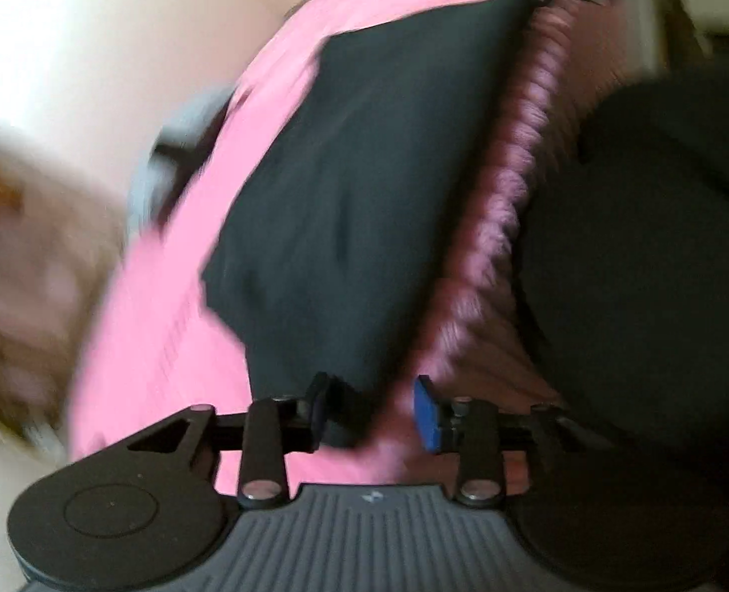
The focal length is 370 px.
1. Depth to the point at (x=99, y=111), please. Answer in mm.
998mm
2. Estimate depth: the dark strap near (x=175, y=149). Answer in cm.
72.9cm
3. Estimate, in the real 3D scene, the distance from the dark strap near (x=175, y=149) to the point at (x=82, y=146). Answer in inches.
27.5in
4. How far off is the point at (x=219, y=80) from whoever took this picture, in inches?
50.0in
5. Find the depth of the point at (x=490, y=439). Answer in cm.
8.0cm
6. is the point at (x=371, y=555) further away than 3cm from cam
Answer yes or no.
yes
